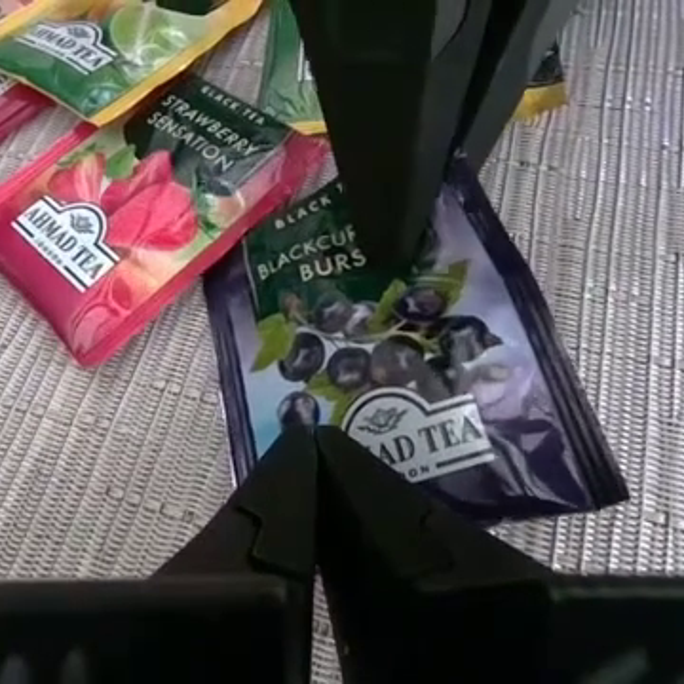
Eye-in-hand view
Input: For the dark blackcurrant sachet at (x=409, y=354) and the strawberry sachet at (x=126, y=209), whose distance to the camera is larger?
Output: The strawberry sachet lies farther out.
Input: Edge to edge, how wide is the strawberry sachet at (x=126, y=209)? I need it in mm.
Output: That'd be about 74 mm.
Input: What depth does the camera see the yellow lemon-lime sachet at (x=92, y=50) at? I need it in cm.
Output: The depth is 17.4 cm.
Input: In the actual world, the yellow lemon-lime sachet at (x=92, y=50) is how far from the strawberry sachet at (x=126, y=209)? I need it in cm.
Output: Best guess: 6.0 cm.
